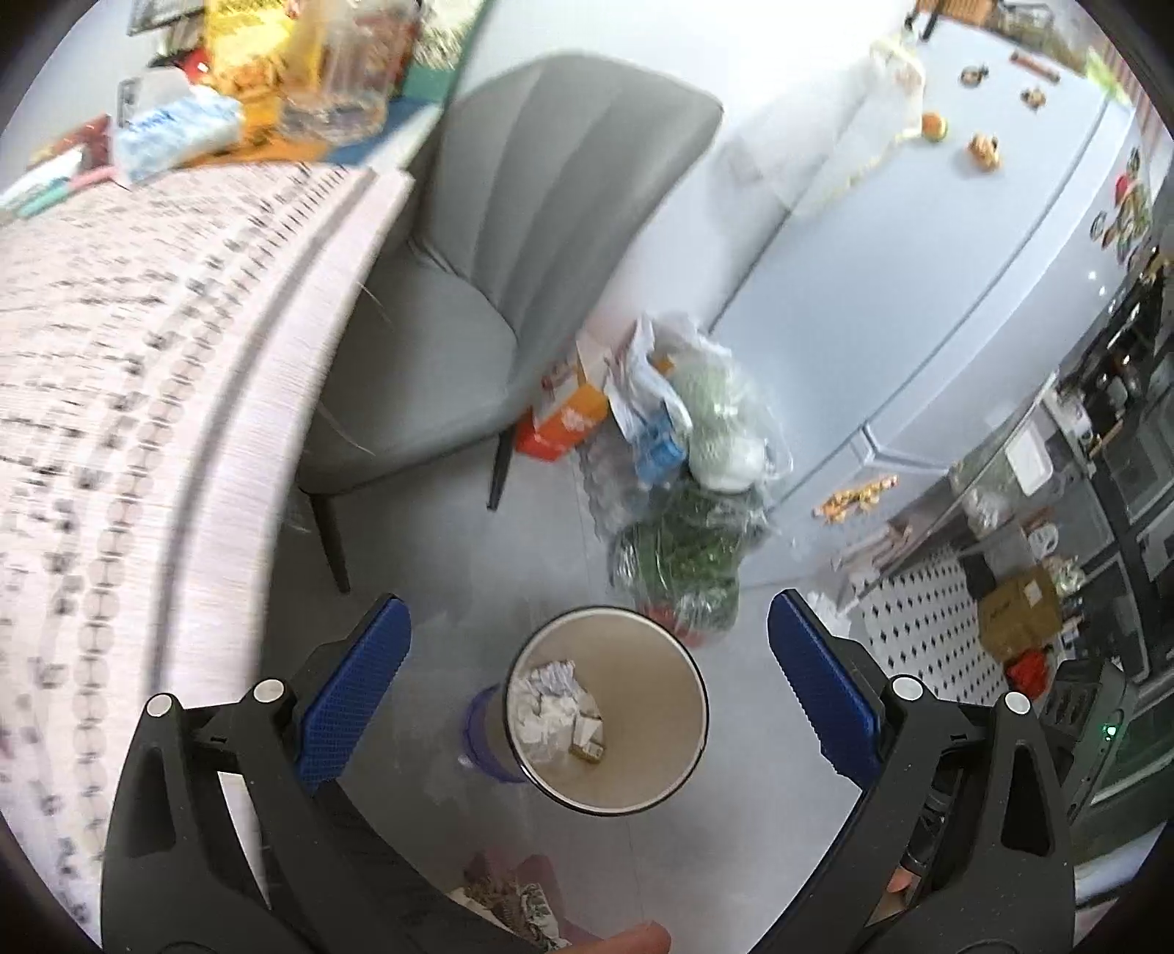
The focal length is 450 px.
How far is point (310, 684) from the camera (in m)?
0.07
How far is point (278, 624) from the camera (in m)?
0.67
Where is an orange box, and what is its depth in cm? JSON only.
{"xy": [572, 405], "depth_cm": 98.3}
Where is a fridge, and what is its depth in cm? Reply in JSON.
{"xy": [899, 319], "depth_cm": 59.2}
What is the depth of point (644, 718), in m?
0.55
